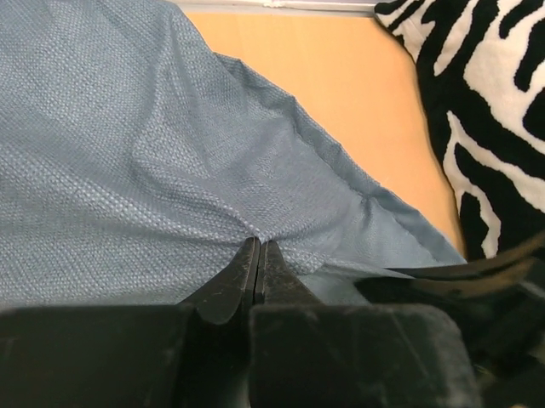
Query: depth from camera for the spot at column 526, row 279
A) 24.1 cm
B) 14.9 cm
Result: B
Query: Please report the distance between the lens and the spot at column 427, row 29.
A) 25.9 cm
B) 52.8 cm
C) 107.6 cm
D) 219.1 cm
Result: B
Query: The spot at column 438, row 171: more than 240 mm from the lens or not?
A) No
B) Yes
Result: B
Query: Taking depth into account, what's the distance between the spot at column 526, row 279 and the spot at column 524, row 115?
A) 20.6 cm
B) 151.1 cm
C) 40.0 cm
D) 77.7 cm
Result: C
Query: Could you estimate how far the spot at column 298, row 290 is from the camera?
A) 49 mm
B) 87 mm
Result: B
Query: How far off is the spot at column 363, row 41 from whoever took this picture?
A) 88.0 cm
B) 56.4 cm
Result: B
